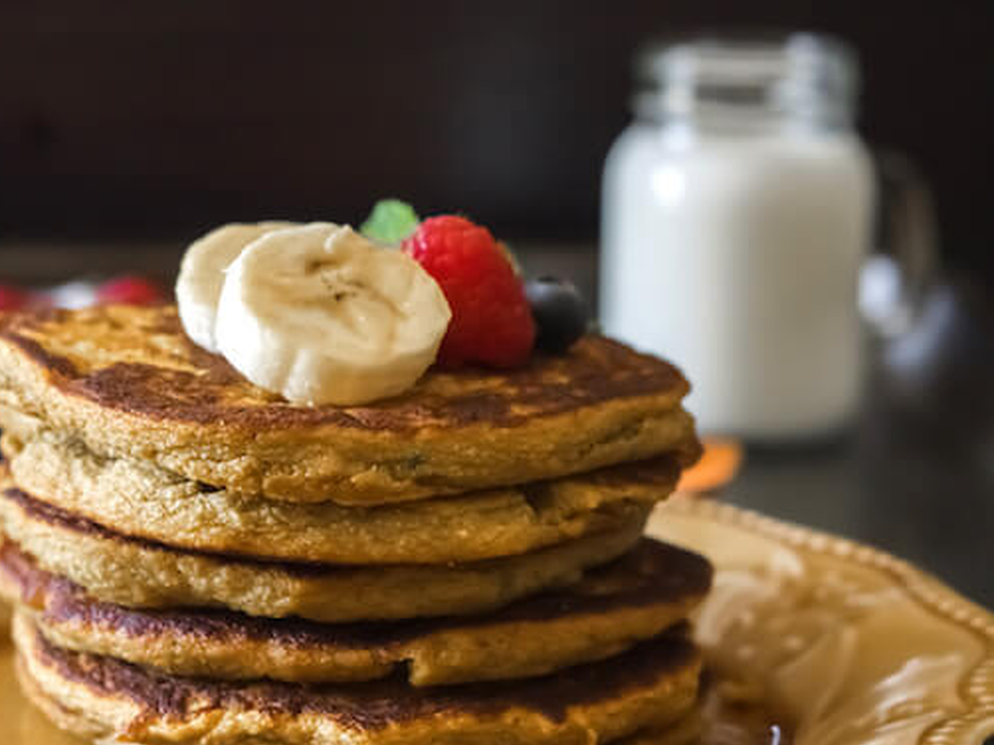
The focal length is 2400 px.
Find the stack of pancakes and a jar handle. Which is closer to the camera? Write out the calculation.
Stack of pancakes: pixel (339, 563), depth: about 35.9 cm
Jar handle: pixel (901, 248), depth: about 70.3 cm
Depths: 35.9 < 70.3
Closer: stack of pancakes
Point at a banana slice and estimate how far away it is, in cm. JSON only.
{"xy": [329, 316], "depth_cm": 36.2}
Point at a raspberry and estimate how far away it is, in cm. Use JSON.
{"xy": [474, 294], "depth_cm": 37.7}
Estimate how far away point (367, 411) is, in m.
0.354
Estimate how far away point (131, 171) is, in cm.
85.7
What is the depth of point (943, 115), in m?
0.856
